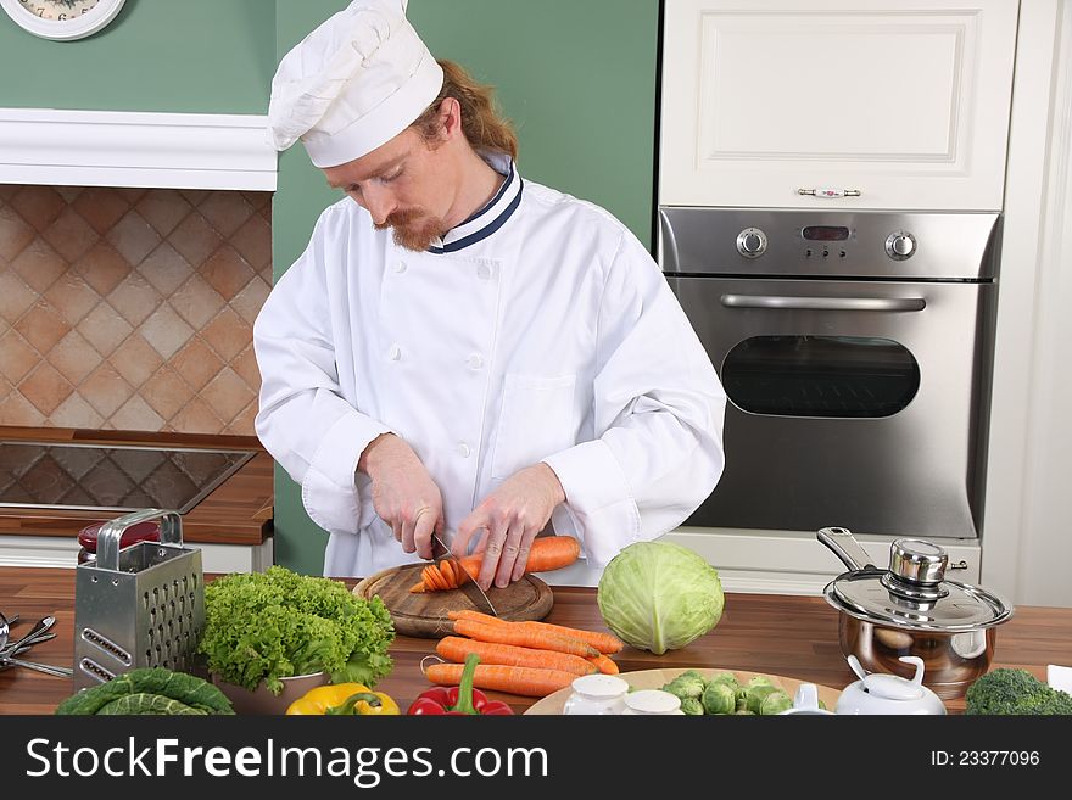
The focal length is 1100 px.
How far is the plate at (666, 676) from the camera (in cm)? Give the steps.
Edge pixels: (538, 700), (839, 694)
Real size ≈ 30.0 cm
Size in the image = √((839 - 538)² + (700 - 694)²) = 301 px
Depth = focal length × real size / size in the image = 1100 × 30.0 / 301 = 109.6 cm
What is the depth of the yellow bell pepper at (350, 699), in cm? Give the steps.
Edge pixels: (286, 710), (400, 709)
Real size ≈ 9.8 cm
Size in the image = √((400 - 286)² + (710 - 709)²) = 114 px
Depth = focal length × real size / size in the image = 1100 × 9.8 / 114 = 94.6 cm
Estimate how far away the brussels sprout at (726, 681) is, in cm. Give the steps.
Edge pixels: (710, 678), (739, 683)
Real size ≈ 2.7 cm
Size in the image = √((739 - 710)² + (683 - 678)²) = 29 px
Depth = focal length × real size / size in the image = 1100 × 2.7 / 29 = 102.4 cm
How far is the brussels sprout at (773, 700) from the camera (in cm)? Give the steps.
Edge pixels: (759, 702), (793, 702)
Real size ≈ 2.9 cm
Size in the image = 793 - 759 = 34 px
Depth = focal length × real size / size in the image = 1100 × 2.9 / 34 = 93.8 cm
